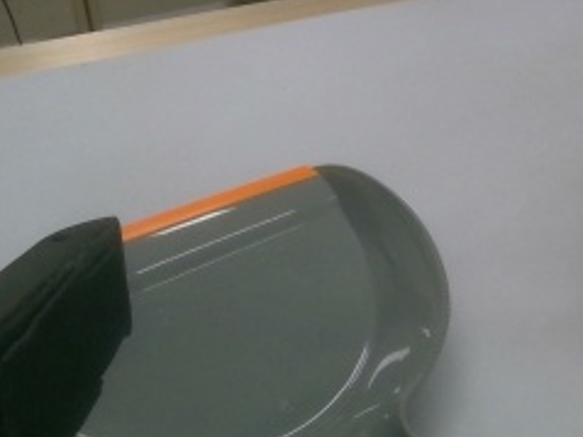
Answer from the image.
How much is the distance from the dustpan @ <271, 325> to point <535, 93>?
approximately 28.1 cm
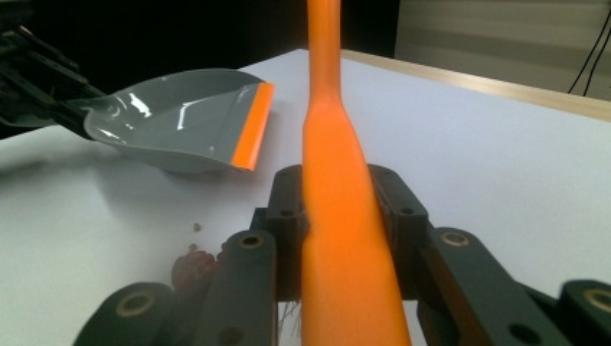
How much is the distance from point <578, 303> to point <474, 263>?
approximately 1.7 cm
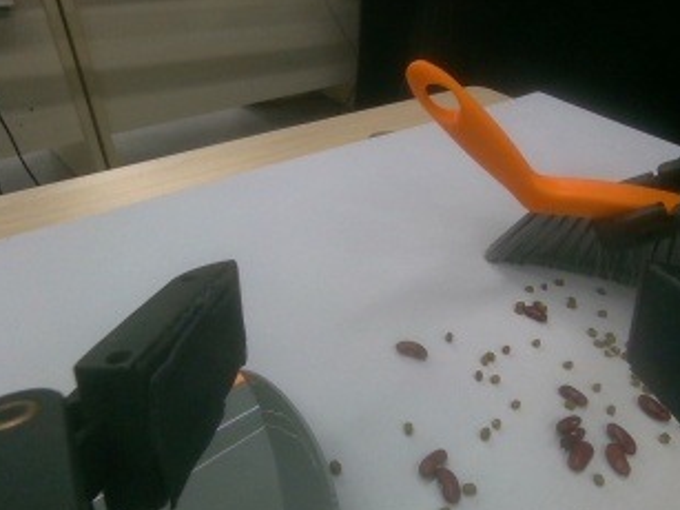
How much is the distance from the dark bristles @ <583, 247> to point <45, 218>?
approximately 39.2 cm
